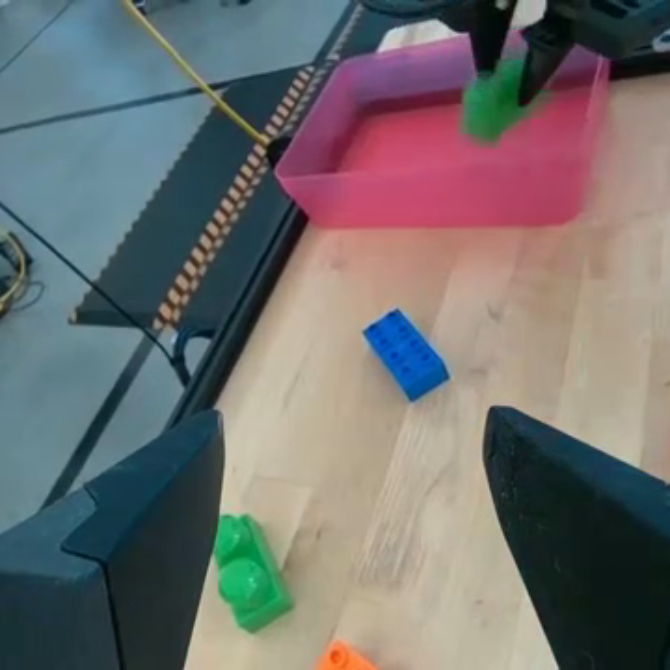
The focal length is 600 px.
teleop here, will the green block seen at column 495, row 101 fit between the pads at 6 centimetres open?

yes

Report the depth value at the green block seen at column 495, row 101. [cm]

42.0 centimetres

